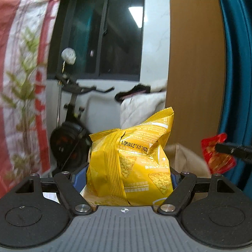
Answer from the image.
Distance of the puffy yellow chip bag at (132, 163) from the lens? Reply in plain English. Along the camera's viewing axis, the puffy yellow chip bag at (132, 163) is 10.7 centimetres out.
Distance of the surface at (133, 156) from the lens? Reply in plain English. Along the camera's viewing axis, the surface at (133, 156) is 11.0 centimetres out.
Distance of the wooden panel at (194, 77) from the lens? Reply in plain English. Along the camera's viewing axis, the wooden panel at (194, 77) is 64.4 centimetres out.
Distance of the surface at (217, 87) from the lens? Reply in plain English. Along the camera's viewing axis, the surface at (217, 87) is 61.6 centimetres out.
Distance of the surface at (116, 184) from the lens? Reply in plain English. Along the camera's viewing axis, the surface at (116, 184) is 10.4 centimetres out.
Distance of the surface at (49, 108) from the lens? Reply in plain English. Along the camera's viewing axis, the surface at (49, 108) is 148.4 centimetres out.
